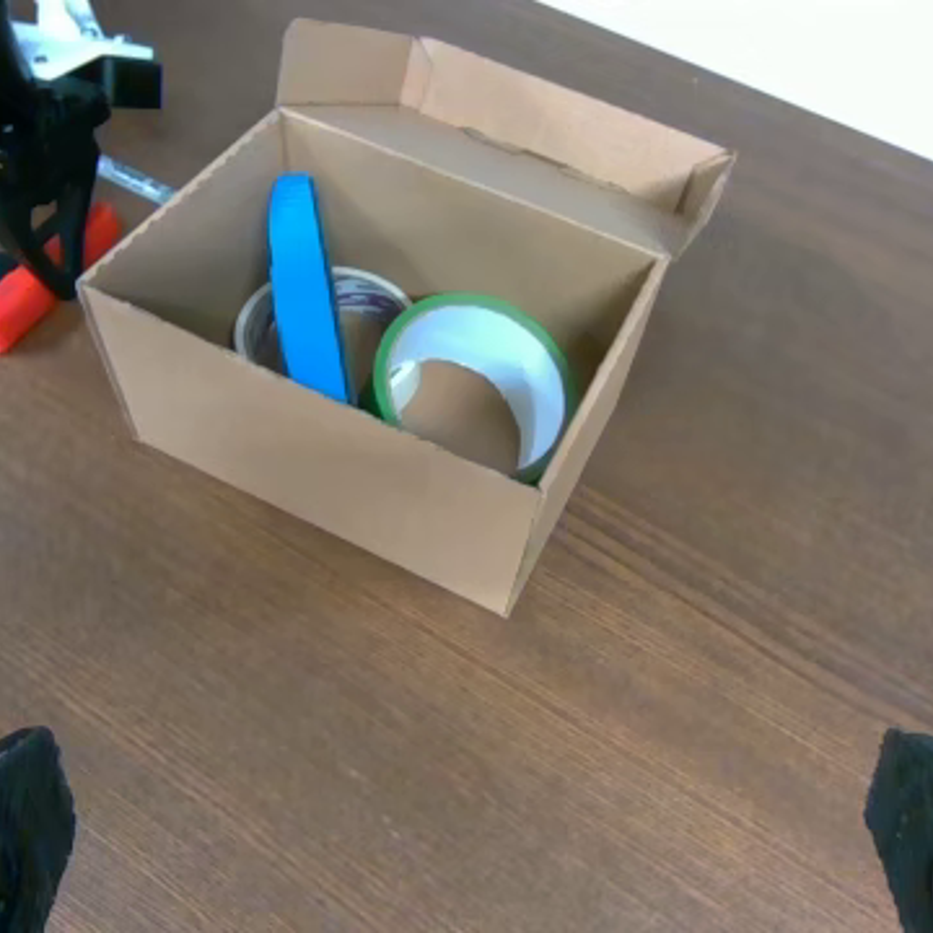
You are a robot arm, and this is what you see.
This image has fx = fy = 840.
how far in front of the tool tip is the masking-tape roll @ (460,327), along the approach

approx. 29.6 centimetres

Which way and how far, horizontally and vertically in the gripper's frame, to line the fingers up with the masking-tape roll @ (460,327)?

1.0 centimetres left / 3.0 centimetres down

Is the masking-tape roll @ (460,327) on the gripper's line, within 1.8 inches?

yes

